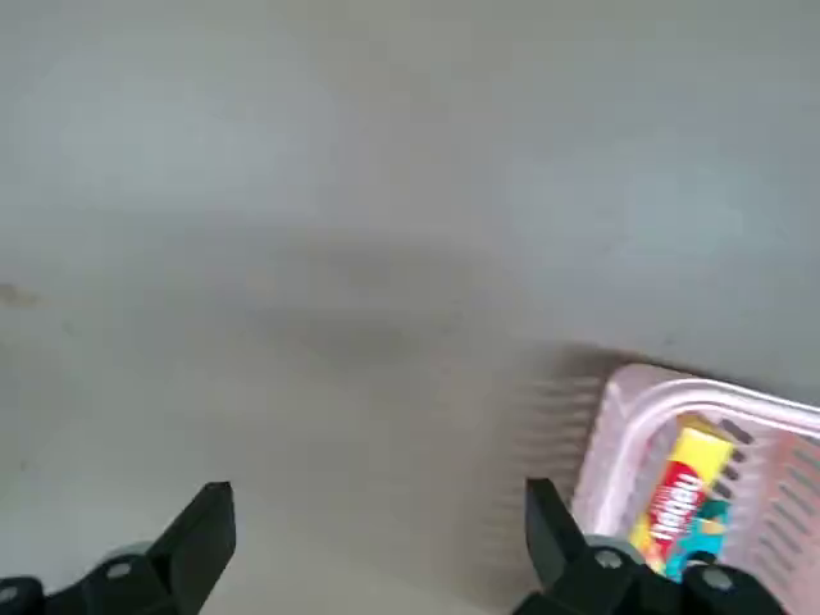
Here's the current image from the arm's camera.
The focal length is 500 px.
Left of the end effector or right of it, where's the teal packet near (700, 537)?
right
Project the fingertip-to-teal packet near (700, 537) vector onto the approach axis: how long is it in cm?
25.2
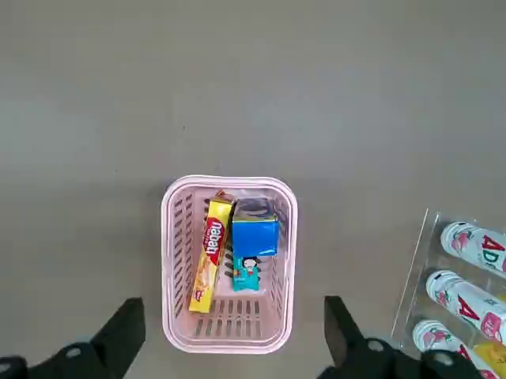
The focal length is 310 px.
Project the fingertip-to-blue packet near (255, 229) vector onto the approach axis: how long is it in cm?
27.3
